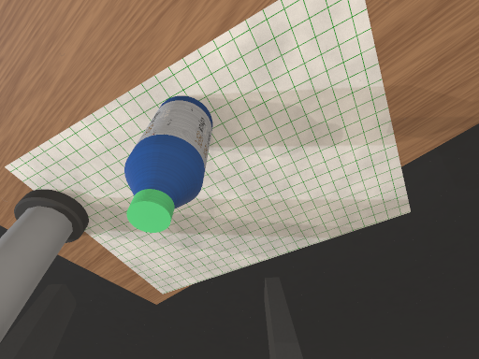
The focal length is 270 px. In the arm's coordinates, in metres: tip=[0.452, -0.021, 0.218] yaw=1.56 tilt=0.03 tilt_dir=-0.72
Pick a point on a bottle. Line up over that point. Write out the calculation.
Bottle: at (168, 163)
Where the gripper would land: (210, 106)
Gap right in the picture ≈ -0.020 m
Gap up in the picture ≈ 0.002 m
Picture right, in the arm's axes = (cos(yaw), sin(yaw)) = (cos(1.56), sin(1.56)) = (0.011, 1.000)
Picture up, in the arm's axes = (-sin(yaw), cos(yaw)) = (-1.000, 0.011)
Move = gap right × picture right + gap up × picture up = -0.020 × (0.011, 1.000) + 0.002 × (-1.000, 0.011) = (-0.002, -0.020) m
Goal = tip + move = (0.452, -0.021) + (-0.002, -0.020) = (0.450, -0.041) m
Distance to move = √((-0.002)² + (-0.020)²) = 0.02010 m
Lined up to begin with (within 0.02 m)? 0.02010 ≥ 0.02, so no
